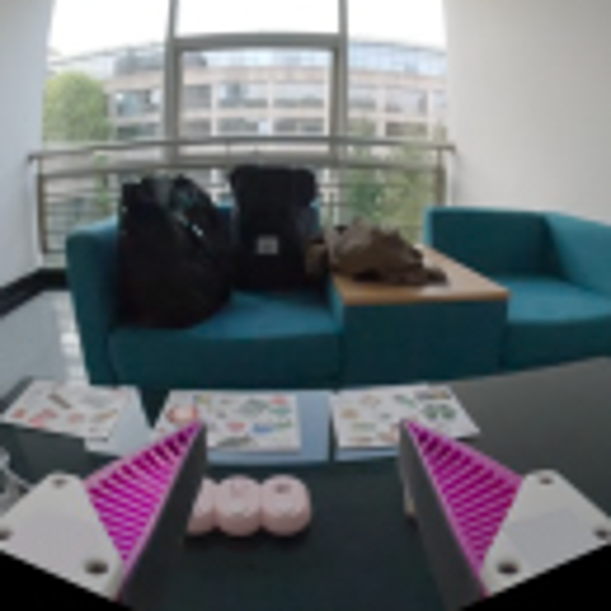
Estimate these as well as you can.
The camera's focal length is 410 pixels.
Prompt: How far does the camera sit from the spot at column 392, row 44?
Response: 273.5 cm

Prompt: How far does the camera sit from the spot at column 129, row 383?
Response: 101.3 cm

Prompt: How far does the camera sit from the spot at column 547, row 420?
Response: 55.7 cm

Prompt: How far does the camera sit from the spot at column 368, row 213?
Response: 309.4 cm

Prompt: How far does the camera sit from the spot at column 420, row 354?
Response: 102.9 cm

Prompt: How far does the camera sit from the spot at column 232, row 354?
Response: 98.6 cm

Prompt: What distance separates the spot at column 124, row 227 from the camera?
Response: 92.6 cm

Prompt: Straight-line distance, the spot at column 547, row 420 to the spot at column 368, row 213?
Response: 269.2 cm

